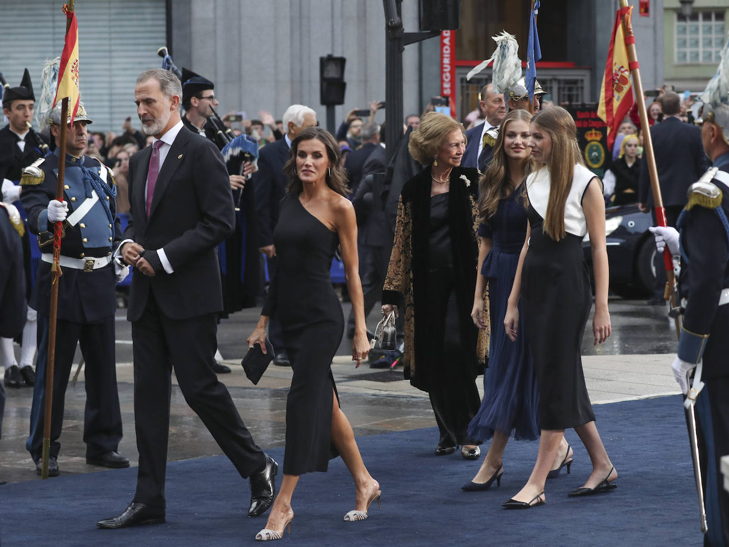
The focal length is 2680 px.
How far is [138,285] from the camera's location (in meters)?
13.0

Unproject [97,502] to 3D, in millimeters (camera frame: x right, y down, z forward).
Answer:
(-1382, 1183, 13834)

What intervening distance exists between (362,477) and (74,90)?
3623 mm

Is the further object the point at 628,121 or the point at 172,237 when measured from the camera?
the point at 628,121

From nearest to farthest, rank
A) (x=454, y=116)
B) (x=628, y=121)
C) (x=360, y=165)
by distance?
(x=360, y=165)
(x=628, y=121)
(x=454, y=116)

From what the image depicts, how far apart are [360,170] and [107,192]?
10.7 metres

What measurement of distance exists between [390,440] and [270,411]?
2.34m

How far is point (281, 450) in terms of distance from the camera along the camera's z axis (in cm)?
1610

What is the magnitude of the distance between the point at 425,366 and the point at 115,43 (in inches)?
1599

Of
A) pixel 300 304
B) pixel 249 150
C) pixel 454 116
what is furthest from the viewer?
pixel 454 116

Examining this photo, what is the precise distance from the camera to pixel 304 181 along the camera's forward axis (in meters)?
12.8

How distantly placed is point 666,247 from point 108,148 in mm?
31118

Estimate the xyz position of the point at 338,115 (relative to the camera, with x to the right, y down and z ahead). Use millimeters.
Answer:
(-518, -3113, 52784)

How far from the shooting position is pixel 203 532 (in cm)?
1243

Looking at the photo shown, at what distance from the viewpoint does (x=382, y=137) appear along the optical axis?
110ft

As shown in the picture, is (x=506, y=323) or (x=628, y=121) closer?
(x=506, y=323)

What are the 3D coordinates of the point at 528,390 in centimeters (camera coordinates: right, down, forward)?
(86, 62, 1413)

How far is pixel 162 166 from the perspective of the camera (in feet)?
42.9

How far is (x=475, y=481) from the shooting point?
14.0 meters

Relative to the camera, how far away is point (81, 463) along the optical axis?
16164 mm

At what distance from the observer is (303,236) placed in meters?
12.6

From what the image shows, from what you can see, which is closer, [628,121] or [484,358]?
[484,358]

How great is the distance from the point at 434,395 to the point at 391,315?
2.89ft
